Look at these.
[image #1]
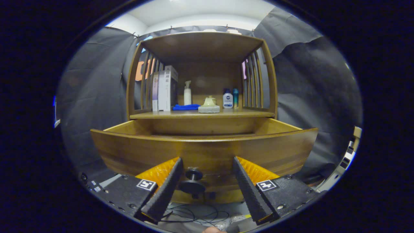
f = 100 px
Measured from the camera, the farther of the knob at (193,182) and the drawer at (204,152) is the drawer.
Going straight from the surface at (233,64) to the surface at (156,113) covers 0.606 meters.
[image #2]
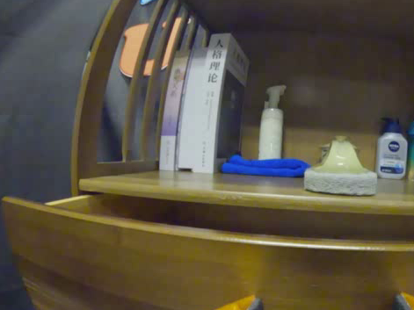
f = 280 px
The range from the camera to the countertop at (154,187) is 0.286 meters.
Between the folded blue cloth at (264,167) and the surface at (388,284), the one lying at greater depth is the folded blue cloth at (264,167).
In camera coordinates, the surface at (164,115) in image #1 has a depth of 0.312 meters.
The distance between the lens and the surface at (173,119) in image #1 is 0.424 meters.
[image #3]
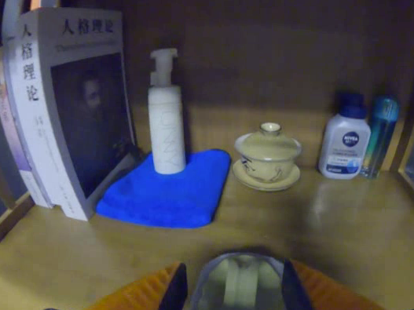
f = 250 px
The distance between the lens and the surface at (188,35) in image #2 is 0.545 meters.
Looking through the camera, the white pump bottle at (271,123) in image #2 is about 0.543 meters away.
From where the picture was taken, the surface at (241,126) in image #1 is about 0.445 meters away.
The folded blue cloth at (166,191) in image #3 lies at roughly 0.290 meters from the camera.
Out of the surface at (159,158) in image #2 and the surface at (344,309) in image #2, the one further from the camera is the surface at (159,158) in image #2.
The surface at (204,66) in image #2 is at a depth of 0.469 meters.
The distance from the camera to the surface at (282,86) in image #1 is 0.803 meters.
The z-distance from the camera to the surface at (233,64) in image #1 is 0.622 meters.
